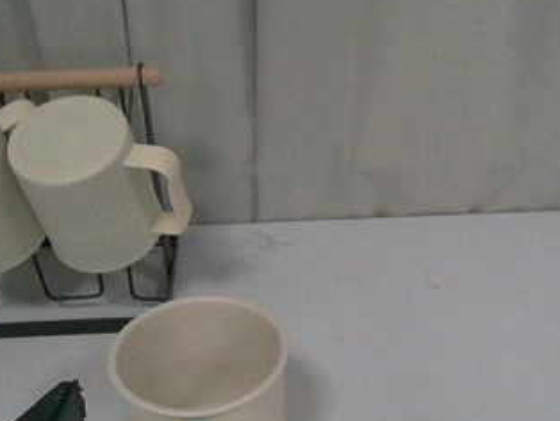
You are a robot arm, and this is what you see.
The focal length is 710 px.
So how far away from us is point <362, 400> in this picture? About 45.7 centimeters.
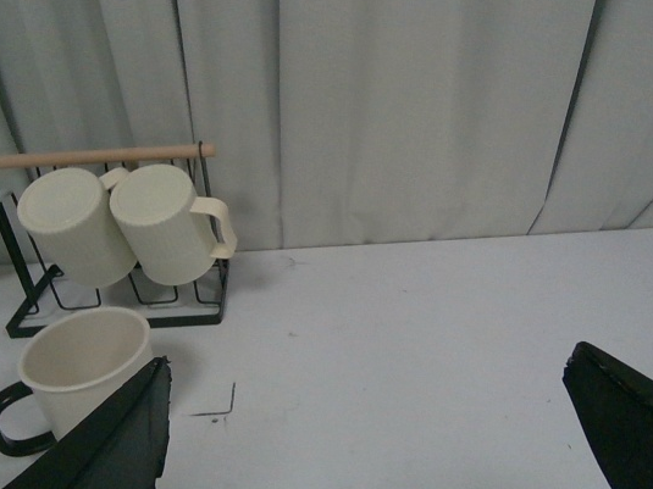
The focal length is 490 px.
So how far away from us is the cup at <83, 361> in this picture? About 40.1 centimeters.
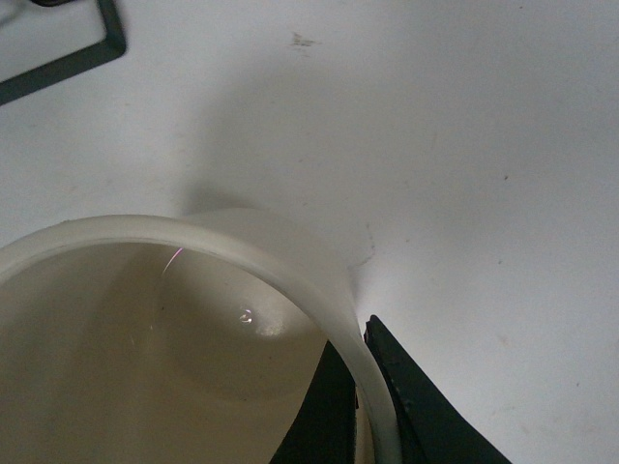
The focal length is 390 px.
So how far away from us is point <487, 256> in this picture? About 15.6 centimeters.
